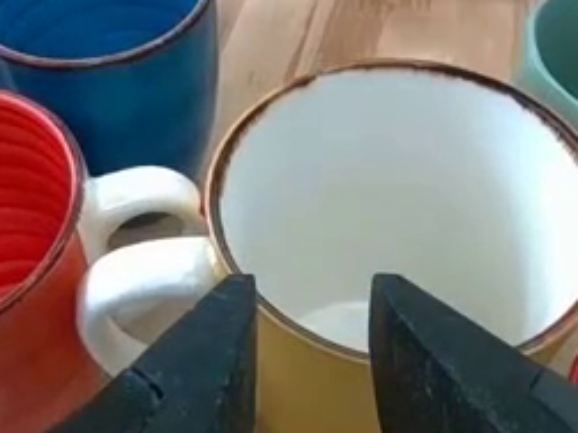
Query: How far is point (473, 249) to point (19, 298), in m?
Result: 0.120 m
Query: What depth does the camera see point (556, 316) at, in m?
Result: 0.167 m
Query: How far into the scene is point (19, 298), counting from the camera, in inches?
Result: 6.8 in
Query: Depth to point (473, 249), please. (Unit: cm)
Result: 20.9 cm
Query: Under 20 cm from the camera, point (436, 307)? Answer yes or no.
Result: yes
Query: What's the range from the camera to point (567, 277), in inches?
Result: 6.9 in
